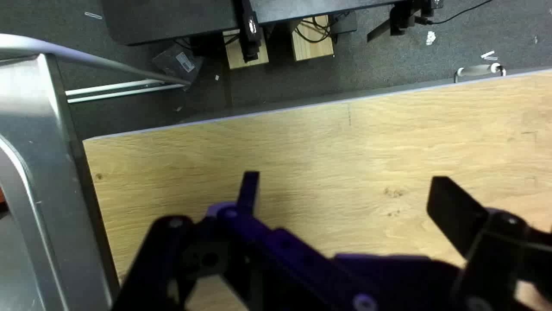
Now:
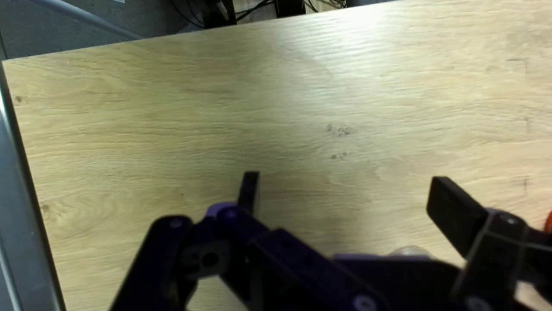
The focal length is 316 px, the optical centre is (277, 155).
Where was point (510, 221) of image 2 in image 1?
on the gripper
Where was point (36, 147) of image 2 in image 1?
[116, 221]
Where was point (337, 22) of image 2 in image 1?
[394, 103]
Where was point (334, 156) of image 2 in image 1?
[389, 214]
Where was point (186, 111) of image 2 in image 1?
[263, 181]
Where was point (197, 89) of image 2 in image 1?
[273, 162]
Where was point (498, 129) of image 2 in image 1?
[514, 186]
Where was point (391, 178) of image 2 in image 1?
[435, 229]
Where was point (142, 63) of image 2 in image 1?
[224, 140]
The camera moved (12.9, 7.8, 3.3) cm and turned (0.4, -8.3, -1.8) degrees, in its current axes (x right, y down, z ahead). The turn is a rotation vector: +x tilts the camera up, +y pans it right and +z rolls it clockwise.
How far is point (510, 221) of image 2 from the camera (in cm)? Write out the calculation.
Match in image 1: it moves with the camera, so can't triangulate
Estimated depth ≈ 11.3 cm
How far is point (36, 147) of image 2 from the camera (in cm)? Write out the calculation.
Match in image 1: (116, 221)
Lens distortion: small
Without the rotation = (116, 221) rotated by (-0.4, 8.3, 1.8) degrees = (168, 215)
Disparity in x = 168 - 36 = 132 px
Pixels from centre = 168 - 277 = -109 px
Depth = (focal length * move right - pixels from centre * move ahead) / disparity = (316 * 12.9 - (-109) * 3.3) / 132 = (4076.4 - (-359.7)) / 132 = 4436.1 / 132 = 33.6 cm
